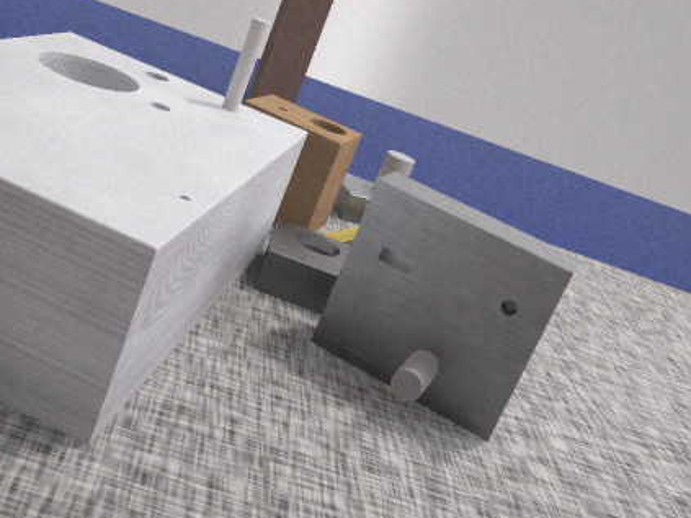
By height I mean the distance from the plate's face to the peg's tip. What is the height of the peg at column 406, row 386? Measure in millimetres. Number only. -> 26
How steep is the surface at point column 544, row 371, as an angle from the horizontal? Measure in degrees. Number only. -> 0
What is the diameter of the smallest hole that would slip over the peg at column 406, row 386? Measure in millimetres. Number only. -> 13
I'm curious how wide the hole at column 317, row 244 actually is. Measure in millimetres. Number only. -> 24
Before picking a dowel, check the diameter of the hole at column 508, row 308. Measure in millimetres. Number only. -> 6
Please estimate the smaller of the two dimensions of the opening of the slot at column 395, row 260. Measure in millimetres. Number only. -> 6
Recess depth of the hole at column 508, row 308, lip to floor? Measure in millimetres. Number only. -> 9
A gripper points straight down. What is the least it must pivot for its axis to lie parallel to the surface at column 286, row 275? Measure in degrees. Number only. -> 0
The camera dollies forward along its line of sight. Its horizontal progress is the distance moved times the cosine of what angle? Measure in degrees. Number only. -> 20
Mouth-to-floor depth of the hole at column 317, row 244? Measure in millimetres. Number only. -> 6
